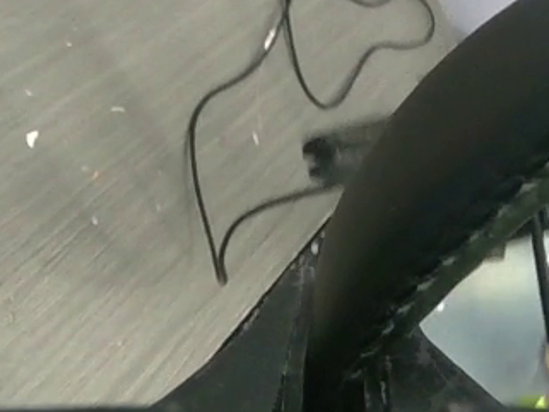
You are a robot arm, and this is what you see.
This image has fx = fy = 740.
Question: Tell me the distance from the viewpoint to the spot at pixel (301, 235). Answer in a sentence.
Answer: It's 61 cm away.

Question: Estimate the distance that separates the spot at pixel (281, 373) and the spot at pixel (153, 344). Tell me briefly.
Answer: Looks like 42 cm.

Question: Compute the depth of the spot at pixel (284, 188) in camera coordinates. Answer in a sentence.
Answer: That's 60 cm.

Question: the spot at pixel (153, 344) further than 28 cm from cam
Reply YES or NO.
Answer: YES

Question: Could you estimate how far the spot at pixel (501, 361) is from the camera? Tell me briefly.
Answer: Depth: 82 cm.

